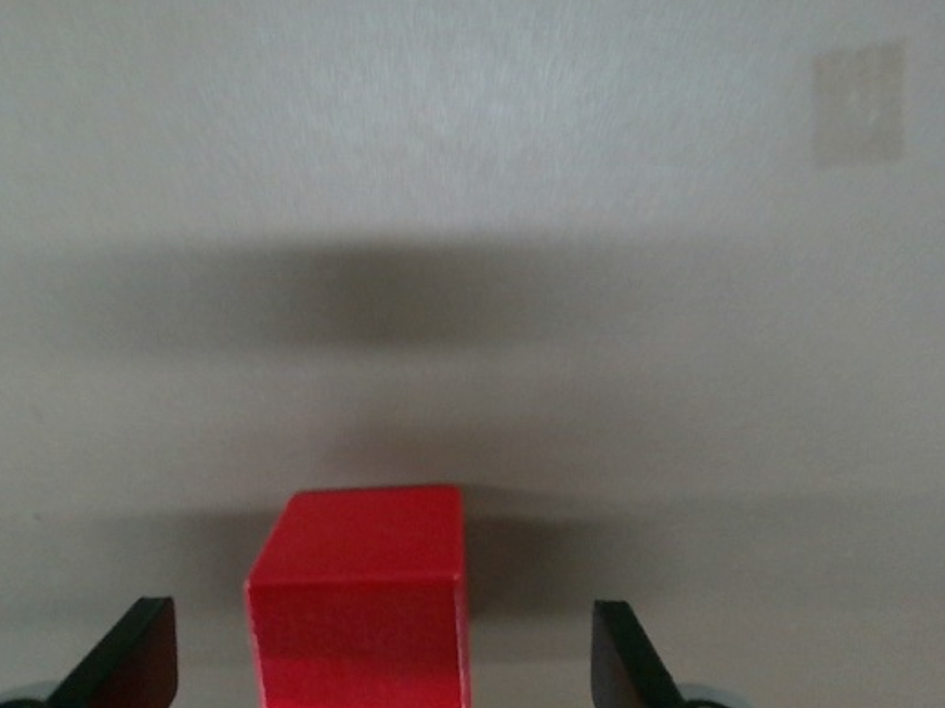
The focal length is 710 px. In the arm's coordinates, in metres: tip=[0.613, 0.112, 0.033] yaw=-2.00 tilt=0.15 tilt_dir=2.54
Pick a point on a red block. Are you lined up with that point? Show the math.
Red block: at (362, 623)
Where the gripper would land: (386, 616)
Offset right in the image: about -0.006 m
Offset up in the image: about -0.002 m
Image right, in the arm's axes = (cos(yaw), sin(yaw)) = (cos(-2.00), sin(-2.00)) = (-0.416, -0.909)
Image up, in the arm's axes = (-sin(yaw), cos(yaw)) = (0.909, -0.416)
Move = offset right * image right + offset up * image up = -0.006 * (-0.416, -0.909) + (-0.002) * (0.909, -0.416) = (0.001, 0.006) m
New position = tip + move = (0.613, 0.112) + (0.001, 0.006) = (0.614, 0.118) m
Distance to move = sqrt(0.001^2 + 0.006^2) = 0.006 m
Lined up (within 0.02 m)? 0.006 < 0.02, so yes
